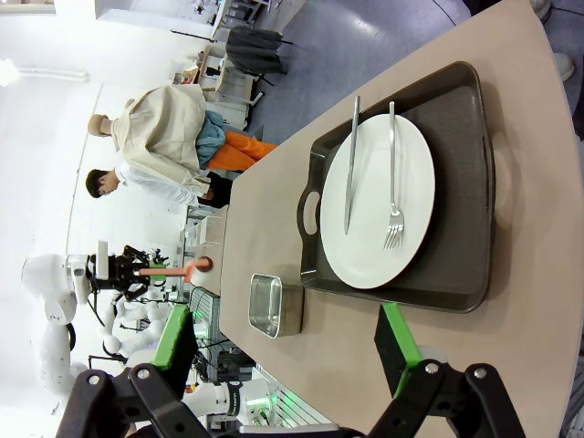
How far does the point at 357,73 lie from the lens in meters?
2.044

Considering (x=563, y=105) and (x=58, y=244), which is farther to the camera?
(x=58, y=244)

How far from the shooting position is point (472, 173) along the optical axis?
345 millimetres

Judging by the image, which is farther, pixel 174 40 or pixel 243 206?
pixel 174 40

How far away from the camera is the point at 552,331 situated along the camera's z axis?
0.229 m

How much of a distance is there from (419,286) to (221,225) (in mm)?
1809

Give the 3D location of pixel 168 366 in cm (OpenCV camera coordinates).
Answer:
(-4.3, 4.8, 10.1)

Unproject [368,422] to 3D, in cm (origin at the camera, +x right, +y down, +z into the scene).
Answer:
(11.1, 29.5, 42.6)

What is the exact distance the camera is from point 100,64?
3.982m

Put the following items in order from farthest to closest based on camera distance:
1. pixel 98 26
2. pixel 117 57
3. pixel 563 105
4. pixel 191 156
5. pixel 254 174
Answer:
pixel 117 57, pixel 98 26, pixel 191 156, pixel 254 174, pixel 563 105

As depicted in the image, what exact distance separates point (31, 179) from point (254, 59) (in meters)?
3.557

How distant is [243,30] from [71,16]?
8.858ft

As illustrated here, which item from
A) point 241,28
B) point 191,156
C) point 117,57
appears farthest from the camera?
point 117,57

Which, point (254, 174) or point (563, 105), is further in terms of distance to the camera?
point (254, 174)

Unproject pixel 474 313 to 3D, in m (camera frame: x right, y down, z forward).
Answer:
(0.197, 0.096, 0.317)

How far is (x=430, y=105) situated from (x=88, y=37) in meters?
5.085

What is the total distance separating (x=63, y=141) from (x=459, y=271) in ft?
16.969

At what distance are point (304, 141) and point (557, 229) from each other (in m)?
0.606

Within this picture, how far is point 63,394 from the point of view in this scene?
652mm

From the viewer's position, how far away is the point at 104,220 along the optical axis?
4.147 meters

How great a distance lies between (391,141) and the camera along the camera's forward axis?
1.450ft

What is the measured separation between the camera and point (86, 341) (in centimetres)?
374.3

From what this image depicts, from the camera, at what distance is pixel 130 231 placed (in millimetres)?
4303
